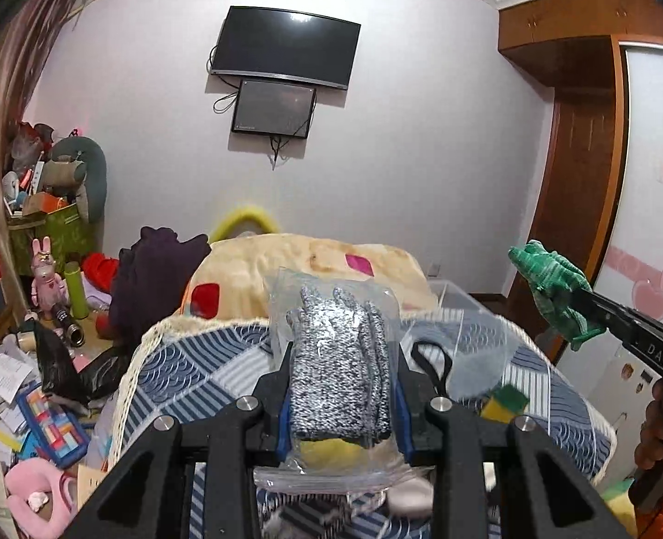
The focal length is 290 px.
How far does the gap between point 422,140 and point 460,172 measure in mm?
363

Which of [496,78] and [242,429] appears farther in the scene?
[496,78]

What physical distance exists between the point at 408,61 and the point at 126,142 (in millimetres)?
1679

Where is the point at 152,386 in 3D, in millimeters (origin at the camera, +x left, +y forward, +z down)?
(188, 236, 119)

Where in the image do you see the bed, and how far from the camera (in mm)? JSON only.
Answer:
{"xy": [197, 373], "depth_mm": 269}

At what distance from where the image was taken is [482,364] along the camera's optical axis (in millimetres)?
242

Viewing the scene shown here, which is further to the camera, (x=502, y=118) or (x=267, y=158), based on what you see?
(x=502, y=118)

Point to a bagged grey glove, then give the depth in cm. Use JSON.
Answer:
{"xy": [341, 364], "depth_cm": 9.5}

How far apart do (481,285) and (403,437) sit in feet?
7.95

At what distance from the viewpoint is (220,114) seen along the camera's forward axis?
1248mm

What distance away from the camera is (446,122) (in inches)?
60.38

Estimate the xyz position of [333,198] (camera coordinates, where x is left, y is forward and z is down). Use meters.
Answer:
(-0.011, 1.583, -0.403)

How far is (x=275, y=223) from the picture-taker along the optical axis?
5.109 ft

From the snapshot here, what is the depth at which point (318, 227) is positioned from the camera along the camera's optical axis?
1.63m

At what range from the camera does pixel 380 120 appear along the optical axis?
4.774ft

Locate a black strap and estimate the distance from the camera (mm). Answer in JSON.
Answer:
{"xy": [431, 364], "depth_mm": 210}

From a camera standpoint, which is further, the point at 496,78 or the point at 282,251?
the point at 496,78

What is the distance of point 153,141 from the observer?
47.19 inches

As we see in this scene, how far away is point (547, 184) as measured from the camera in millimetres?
1746

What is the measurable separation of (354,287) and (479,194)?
2051 mm
